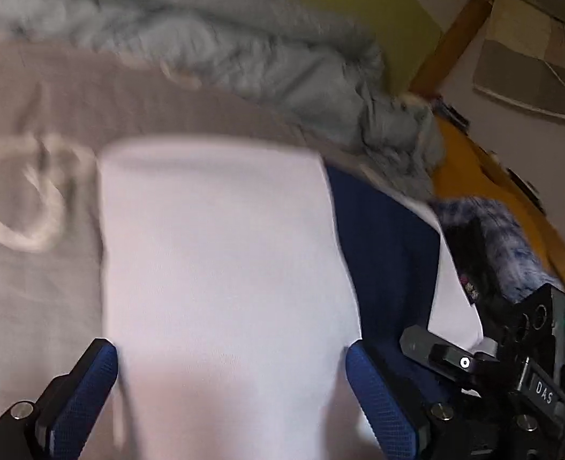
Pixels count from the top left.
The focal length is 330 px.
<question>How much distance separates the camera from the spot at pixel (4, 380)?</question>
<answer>approx. 3.7 in</answer>
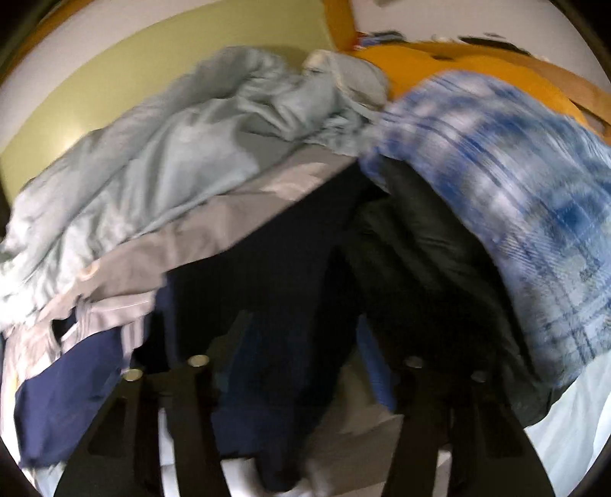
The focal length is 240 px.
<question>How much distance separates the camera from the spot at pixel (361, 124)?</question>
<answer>approx. 18.3 in</answer>
